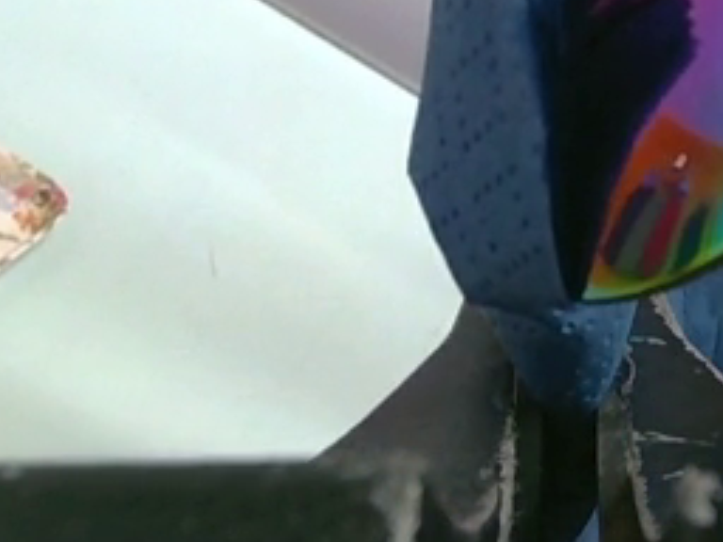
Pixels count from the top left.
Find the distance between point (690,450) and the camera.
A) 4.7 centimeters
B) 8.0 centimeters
B) 8.0 centimeters
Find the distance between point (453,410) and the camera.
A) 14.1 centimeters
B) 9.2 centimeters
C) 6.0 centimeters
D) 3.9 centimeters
B) 9.2 centimeters
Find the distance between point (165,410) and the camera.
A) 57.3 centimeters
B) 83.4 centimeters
A) 57.3 centimeters
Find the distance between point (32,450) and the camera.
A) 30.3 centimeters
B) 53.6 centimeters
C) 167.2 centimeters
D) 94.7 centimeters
B) 53.6 centimeters
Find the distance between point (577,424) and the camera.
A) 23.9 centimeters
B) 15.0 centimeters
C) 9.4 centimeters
C) 9.4 centimeters
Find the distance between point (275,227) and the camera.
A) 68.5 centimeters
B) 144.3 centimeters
A) 68.5 centimeters
